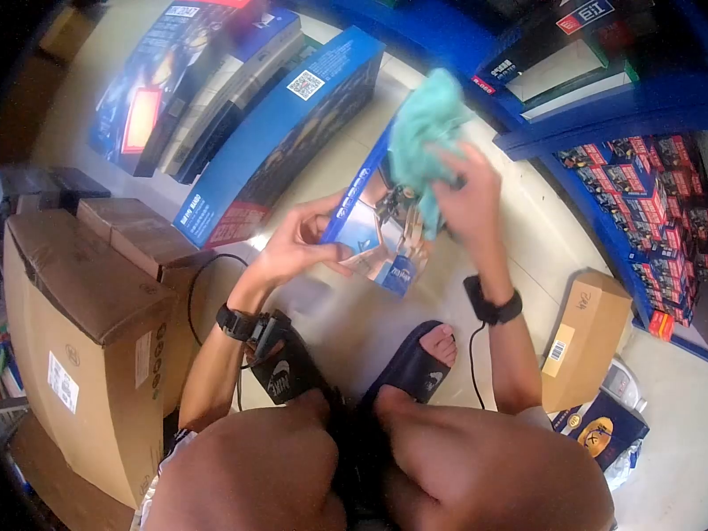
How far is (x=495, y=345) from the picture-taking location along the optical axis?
33.8 cm

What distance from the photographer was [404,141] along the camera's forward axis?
0.979 feet

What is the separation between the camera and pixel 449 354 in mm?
500

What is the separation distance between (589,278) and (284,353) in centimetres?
70.9

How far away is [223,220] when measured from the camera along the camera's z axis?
317 mm

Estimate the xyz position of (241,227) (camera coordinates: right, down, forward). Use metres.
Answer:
(-0.179, -0.061, 0.404)

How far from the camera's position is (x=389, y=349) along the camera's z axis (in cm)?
52.6

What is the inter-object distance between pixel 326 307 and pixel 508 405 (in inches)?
14.46

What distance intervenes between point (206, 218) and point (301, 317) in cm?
28.4

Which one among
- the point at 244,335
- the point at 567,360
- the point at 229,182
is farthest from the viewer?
the point at 567,360

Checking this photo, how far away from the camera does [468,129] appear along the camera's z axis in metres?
0.446

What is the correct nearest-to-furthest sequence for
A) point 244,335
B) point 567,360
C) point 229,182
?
point 229,182
point 244,335
point 567,360

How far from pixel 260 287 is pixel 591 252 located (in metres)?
0.782

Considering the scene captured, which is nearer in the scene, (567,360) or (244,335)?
(244,335)

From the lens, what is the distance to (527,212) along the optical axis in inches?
19.76

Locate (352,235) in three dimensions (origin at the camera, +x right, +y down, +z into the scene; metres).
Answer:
(-0.002, -0.035, 0.324)

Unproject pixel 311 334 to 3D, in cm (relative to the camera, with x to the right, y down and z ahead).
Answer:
(-8.7, 13.6, 52.4)

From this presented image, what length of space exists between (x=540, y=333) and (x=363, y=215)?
558 millimetres

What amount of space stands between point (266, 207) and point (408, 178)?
0.815 ft

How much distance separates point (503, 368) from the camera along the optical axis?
12.77 inches

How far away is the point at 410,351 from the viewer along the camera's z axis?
0.507 meters
